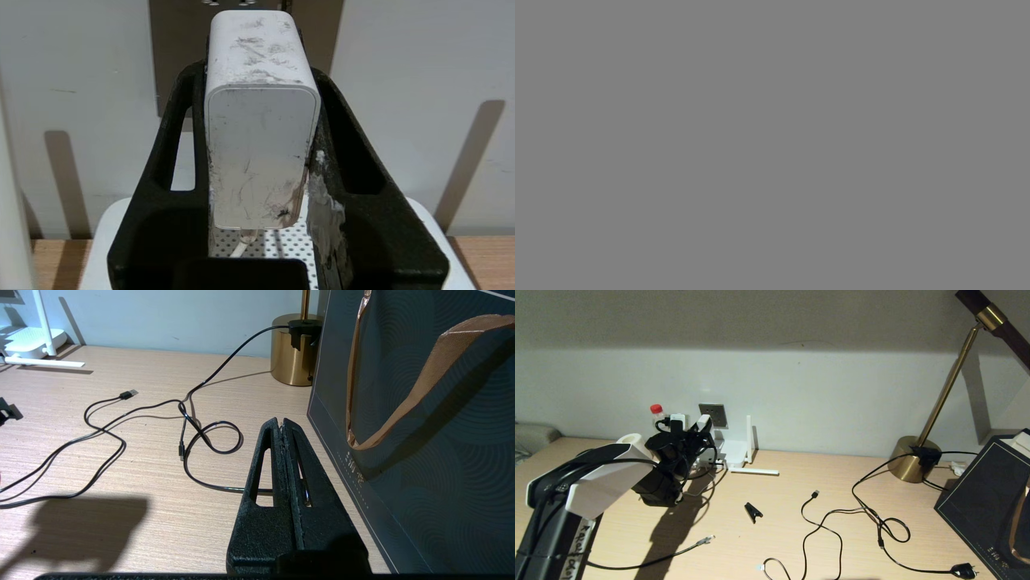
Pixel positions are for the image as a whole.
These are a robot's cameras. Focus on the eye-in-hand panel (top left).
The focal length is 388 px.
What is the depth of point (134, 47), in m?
0.191
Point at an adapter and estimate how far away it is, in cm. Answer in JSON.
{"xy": [258, 124], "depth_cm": 9.9}
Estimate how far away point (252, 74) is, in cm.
9.6
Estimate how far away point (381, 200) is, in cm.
7.8
